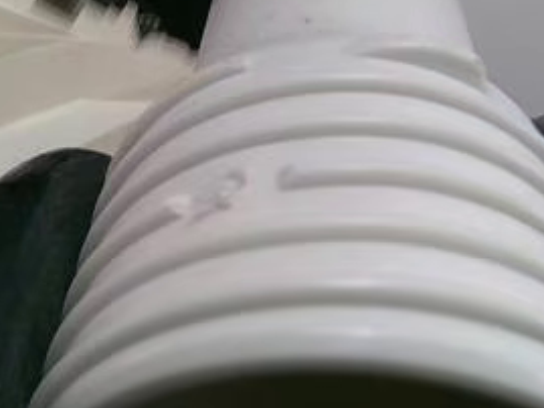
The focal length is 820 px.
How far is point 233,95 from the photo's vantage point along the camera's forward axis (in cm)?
6.7

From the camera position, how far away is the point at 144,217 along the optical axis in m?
0.06

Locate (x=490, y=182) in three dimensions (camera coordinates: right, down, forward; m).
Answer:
(0.016, -0.002, 0.061)

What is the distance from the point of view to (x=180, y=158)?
0.214ft

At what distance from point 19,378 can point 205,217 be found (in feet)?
0.06

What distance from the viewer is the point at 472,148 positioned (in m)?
0.06

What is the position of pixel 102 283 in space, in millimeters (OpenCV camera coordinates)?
(-13, 6, 62)

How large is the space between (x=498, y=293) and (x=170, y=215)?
24 millimetres

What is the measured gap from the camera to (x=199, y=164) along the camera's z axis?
0.06m

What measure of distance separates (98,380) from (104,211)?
1.8cm

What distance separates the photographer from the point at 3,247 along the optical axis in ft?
0.22

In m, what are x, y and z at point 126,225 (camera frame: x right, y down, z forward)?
(-0.011, 0.001, 0.064)

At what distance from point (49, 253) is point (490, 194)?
3.6 cm

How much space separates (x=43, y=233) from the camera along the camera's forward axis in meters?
0.07

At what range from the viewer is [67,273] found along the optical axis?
6.9 centimetres

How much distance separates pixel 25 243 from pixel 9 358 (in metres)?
0.01

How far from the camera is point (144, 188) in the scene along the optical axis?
67 mm
